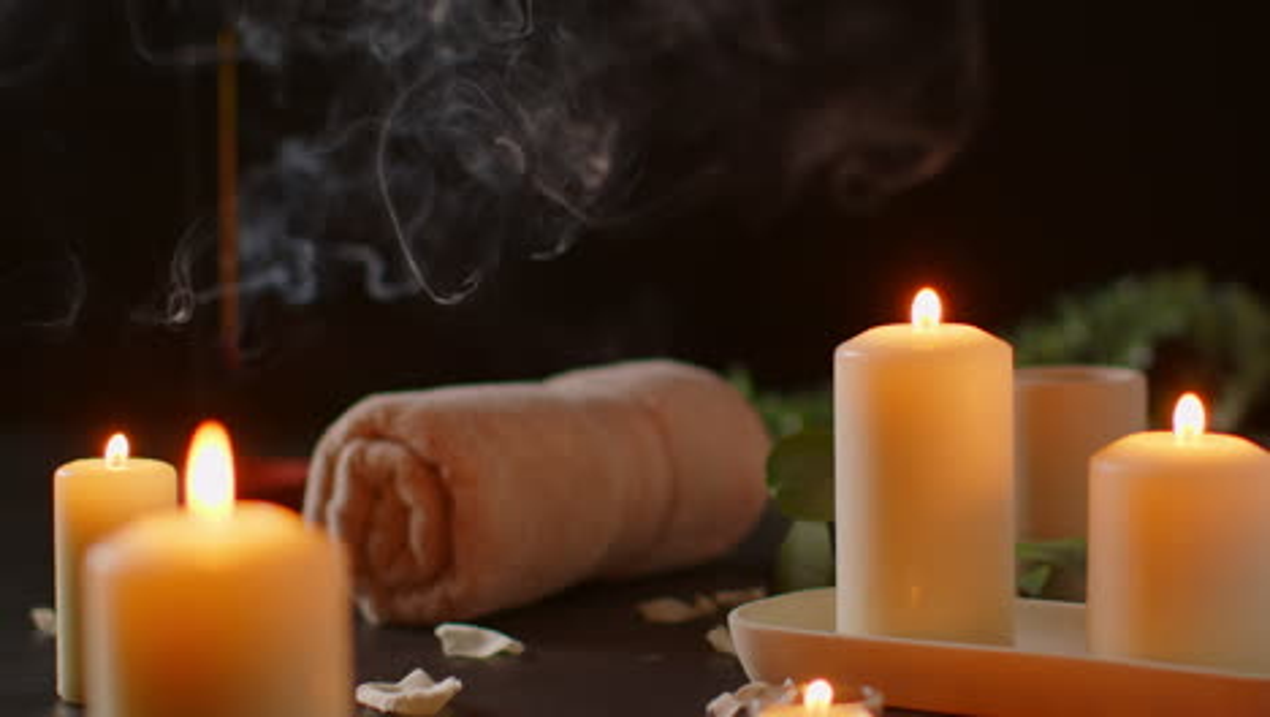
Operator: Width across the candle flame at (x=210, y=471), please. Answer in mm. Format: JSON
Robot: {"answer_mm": 15}
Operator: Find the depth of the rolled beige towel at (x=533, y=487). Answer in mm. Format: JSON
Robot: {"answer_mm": 1196}
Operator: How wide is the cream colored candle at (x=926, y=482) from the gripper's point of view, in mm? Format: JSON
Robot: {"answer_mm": 71}
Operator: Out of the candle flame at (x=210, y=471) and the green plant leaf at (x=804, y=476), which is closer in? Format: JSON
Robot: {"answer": "candle flame"}
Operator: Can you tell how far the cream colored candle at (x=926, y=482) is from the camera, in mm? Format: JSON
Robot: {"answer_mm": 1016}
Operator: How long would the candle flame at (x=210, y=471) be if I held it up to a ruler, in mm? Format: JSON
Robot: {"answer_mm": 31}
